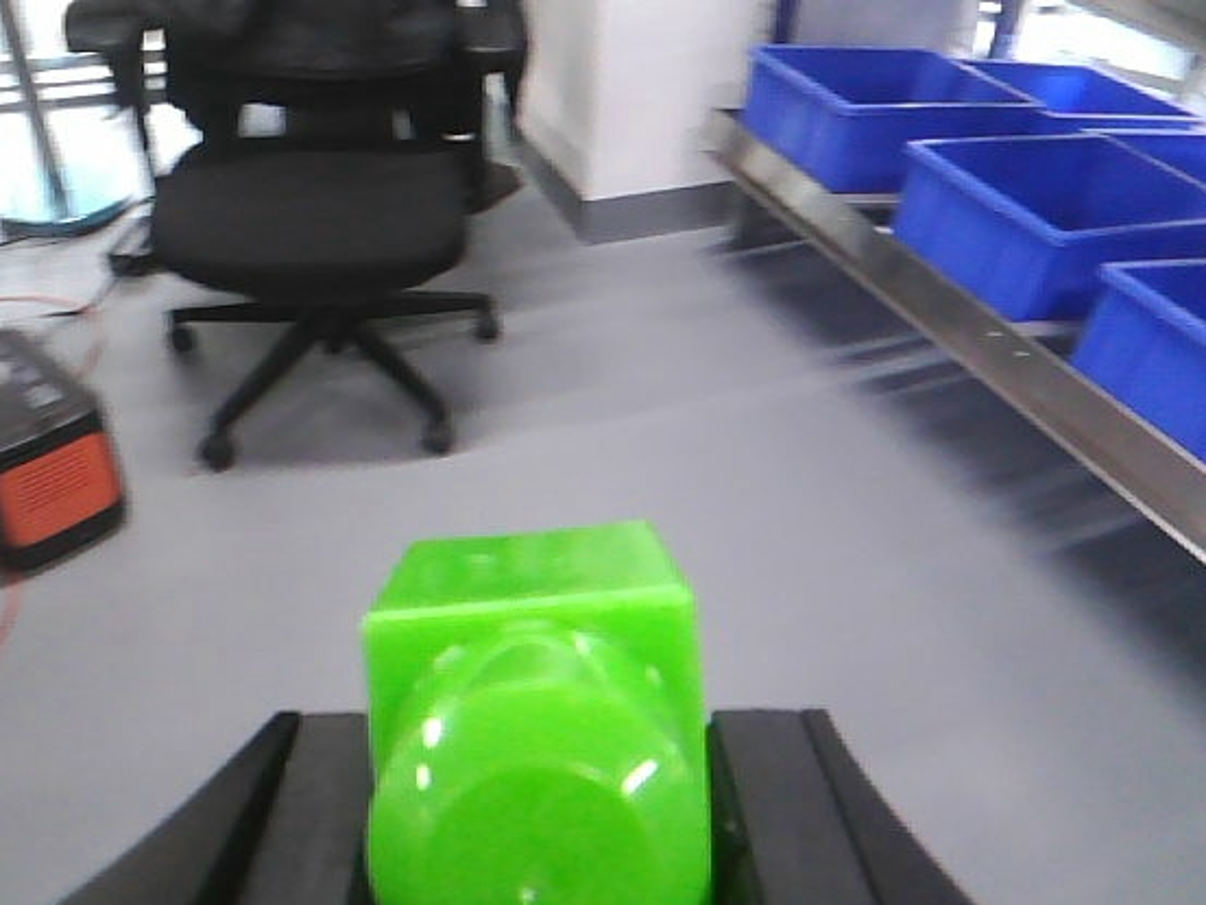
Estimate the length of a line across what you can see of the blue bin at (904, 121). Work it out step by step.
Actual span ≈ 52.3 cm
Edge pixels: (744, 118), (1034, 124)
Span in pixels = √((1034 − 744)² + (124 − 118)²) = 290 px
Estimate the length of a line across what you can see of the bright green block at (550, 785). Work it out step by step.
Actual span ≈ 2.9 cm
Edge pixels: (379, 789), (708, 783)
Span in pixels = √((708 − 379)² + (789 − 783)²) = 329 px
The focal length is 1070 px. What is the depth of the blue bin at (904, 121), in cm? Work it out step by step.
Depth = focal length × actual span / span in pixels = 1070 × 52.3 / 290 = 193.0 cm
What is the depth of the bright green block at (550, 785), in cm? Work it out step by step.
Depth = focal length × actual span / span in pixels = 1070 × 2.9 / 329 = 9.4 cm
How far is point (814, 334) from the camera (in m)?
2.208
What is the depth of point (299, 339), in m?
1.898
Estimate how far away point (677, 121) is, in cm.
234.5
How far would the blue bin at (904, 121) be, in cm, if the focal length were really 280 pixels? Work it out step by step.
Depth = focal length × actual span / span in pixels = 280 × 52.3 / 290 = 50.5 cm
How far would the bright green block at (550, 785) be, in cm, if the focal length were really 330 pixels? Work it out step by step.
Depth = focal length × actual span / span in pixels = 330 × 2.9 / 329 = 2.9 cm
